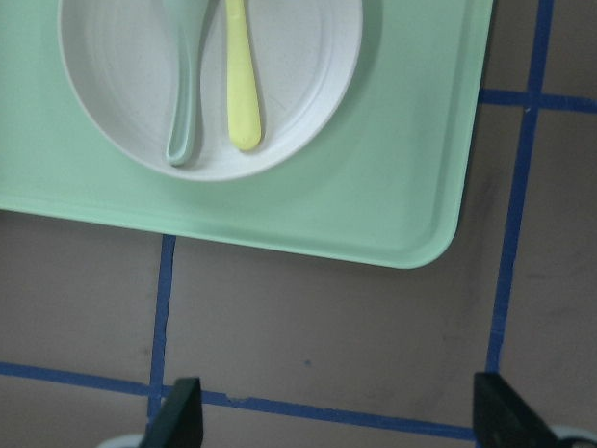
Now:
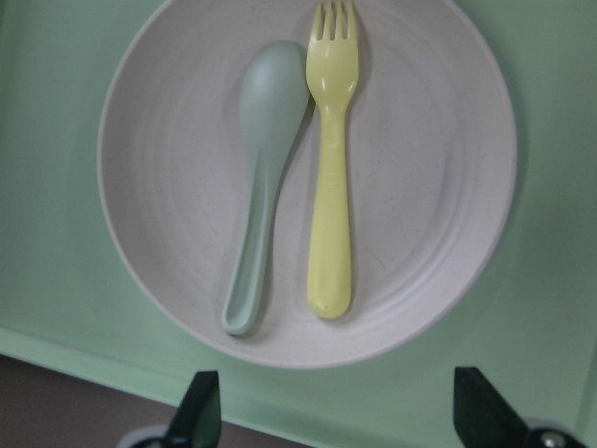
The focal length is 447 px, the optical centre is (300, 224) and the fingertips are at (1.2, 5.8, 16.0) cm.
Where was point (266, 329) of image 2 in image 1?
[201, 162]
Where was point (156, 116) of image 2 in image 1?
[101, 9]
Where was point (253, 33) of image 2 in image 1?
out of view
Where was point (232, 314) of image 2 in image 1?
[173, 152]
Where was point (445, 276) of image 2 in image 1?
[324, 103]
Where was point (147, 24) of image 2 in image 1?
out of view
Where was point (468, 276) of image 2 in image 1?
[338, 95]
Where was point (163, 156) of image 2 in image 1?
[110, 41]
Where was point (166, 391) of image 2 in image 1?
[131, 220]
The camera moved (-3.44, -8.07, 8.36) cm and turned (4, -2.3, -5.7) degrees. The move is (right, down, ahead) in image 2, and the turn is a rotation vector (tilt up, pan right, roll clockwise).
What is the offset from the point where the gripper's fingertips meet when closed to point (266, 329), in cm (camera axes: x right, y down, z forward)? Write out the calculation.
Same point in image 1: (201, 162)
Lens distortion: small
Corrected for the turn = (201, 162) rotated by (-4, 2.3, 5.7) degrees = (225, 185)
Parallax in y = 185 - 329 = -144 px
Pixels from centre = 185 - 224 = -39 px
Depth = (focal length * move down - pixels from centre * move ahead) / parallax = (447 * (-8.07) - (-39) * 8.36) / (-144) = (-3607.29 - (-326.04)) / (-144) = -3281.25 / (-144) = 22.8 cm
Right of the camera = (x - centre x) * depth / focal length = (266 - 300) * 22.8 / 447 = -1.7 cm
Down from the camera = (y - centre y) * depth / focal length = (329 - 224) * 22.8 / 447 = 5.4 cm
Offset = (right, down, depth) - fingertips = (-1.7, 5.4, 22.8) - (1.2, 5.8, 16.0) = (-2.9, -0.4, 6.8) cm
Would the fingertips close on that exact spot? no
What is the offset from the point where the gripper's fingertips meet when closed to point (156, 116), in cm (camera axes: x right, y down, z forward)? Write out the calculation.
Same point in image 1: (101, 9)
Lens distortion: small
Corrected for the turn = (101, 9) rotated by (-4, 2.3, 5.7) degrees = (148, 32)
Parallax in y = 32 - 116 = -84 px
Pixels from centre = 32 - 224 = -192 px
Depth = (focal length * move down - pixels from centre * move ahead) / parallax = (447 * (-8.07) - (-192) * 8.36) / (-84) = (-3607.29 - (-1605.12)) / (-84) = -2002.17 / (-84) = 23.8 cm
Right of the camera = (x - centre x) * depth / focal length = (156 - 300) * 23.8 / 447 = -7.7 cm
Down from the camera = (y - centre y) * depth / focal length = (116 - 224) * 23.8 / 447 = -5.8 cm
Offset = (right, down, depth) - fingertips = (-7.7, -5.8, 23.8) - (1.2, 5.8, 16.0) = (-8.9, -11.6, 7.8) cm
Would the fingertips close on that exact spot? no
